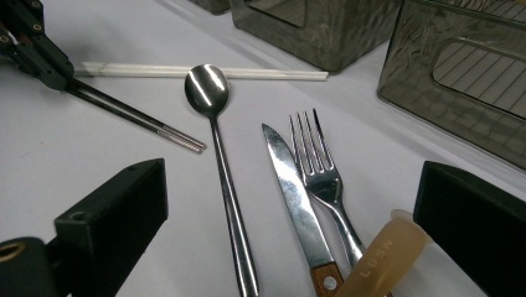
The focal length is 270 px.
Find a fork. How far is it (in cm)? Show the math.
Pixel: (320, 175)
Endpoints: (312, 195), (342, 184)
Apparent size = √((342 - 312)² + (195 - 184)²) = 32 px
Actual size ≈ 2.0 cm
Distance = focal length × actual size / apparent size = 270 × 2.0 / 32 = 16.9 cm
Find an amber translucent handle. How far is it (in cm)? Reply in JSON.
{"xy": [395, 249], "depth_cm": 11.5}
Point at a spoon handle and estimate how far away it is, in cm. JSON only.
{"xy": [243, 262], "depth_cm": 13.8}
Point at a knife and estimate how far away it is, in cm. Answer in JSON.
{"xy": [325, 275], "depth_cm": 12.6}
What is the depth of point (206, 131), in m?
0.203
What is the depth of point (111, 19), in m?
0.357
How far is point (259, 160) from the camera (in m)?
0.182
